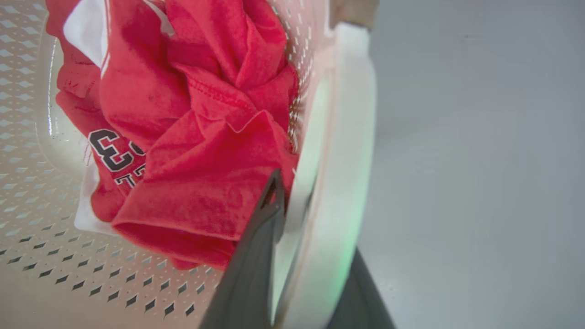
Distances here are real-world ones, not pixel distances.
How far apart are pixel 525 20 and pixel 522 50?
34 millimetres

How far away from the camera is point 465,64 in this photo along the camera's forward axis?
10.71 inches

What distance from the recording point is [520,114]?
0.29 meters

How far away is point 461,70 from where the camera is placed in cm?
27.4

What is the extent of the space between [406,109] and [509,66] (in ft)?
0.43

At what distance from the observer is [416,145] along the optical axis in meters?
0.31

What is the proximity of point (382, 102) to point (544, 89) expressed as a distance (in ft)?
0.68

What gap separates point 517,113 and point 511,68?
60mm

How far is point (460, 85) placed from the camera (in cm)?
28.1

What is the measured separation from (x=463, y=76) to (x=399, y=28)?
10.2 cm

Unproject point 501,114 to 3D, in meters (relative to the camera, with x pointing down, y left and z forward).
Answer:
(-0.059, -0.277, 0.288)

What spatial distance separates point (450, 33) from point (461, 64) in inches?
1.56

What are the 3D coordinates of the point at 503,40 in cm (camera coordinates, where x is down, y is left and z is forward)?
(-14.3, -25.6, 26.0)

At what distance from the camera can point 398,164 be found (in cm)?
28.5

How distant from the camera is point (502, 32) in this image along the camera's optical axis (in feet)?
0.84

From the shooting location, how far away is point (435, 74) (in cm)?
27.8

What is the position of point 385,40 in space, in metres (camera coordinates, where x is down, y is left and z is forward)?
(-0.144, -0.113, 0.269)

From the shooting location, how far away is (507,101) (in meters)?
0.28
